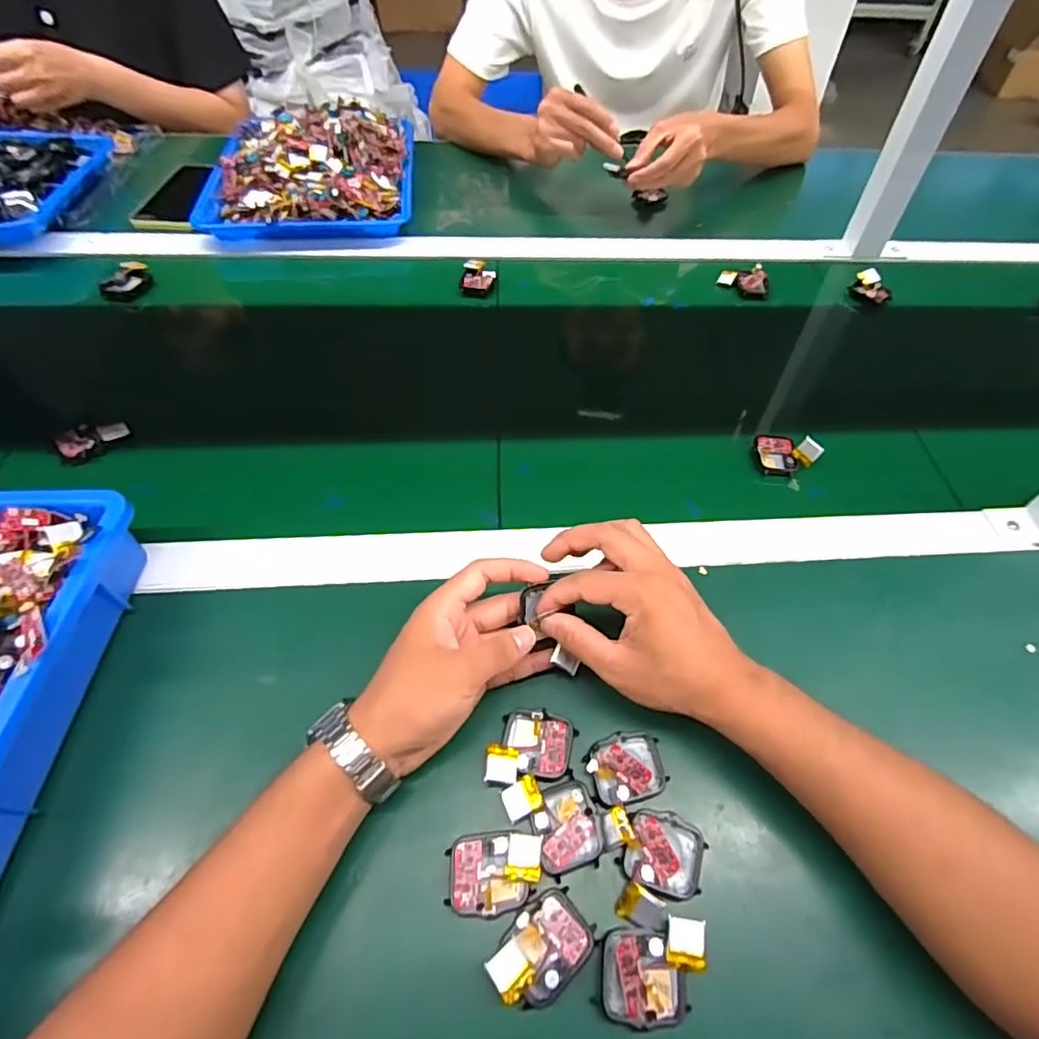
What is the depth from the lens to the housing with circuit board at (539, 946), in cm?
29.3
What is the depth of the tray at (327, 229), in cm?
73.7
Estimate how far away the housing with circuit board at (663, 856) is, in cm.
32.2
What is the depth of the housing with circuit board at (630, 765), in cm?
34.8
